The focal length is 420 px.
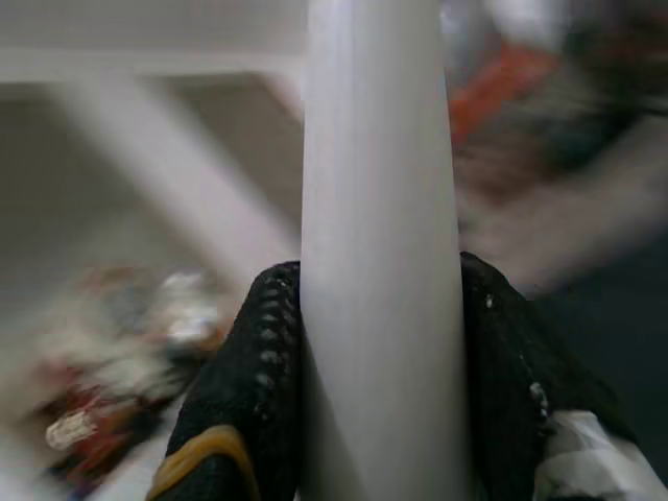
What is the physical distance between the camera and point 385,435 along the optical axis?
0.214ft

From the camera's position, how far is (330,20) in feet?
0.270

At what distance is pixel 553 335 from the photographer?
0.062 m

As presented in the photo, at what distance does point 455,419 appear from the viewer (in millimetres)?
70

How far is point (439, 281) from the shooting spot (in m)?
0.073

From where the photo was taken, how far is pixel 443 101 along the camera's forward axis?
8.4 centimetres

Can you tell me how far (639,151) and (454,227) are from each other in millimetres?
937

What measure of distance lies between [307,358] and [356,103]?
0.046 metres

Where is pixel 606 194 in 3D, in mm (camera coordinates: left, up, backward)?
(-531, 105, -824)

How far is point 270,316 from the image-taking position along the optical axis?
2.71 inches

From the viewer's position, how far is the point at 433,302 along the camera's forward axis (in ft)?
0.236

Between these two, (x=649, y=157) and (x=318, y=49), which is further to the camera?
(x=649, y=157)

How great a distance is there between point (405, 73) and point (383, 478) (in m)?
0.070

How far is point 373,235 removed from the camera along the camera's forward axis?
7.2 cm

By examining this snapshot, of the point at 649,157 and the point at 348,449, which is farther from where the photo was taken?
the point at 649,157

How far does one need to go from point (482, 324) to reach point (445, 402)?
14 millimetres

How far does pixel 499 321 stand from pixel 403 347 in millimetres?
16

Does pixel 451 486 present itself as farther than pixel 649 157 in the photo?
No

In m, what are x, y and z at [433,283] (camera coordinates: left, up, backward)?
(-0.017, -0.006, -0.073)

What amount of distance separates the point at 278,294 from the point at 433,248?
29 mm

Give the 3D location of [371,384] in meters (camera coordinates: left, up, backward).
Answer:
(-0.005, -0.022, -0.067)
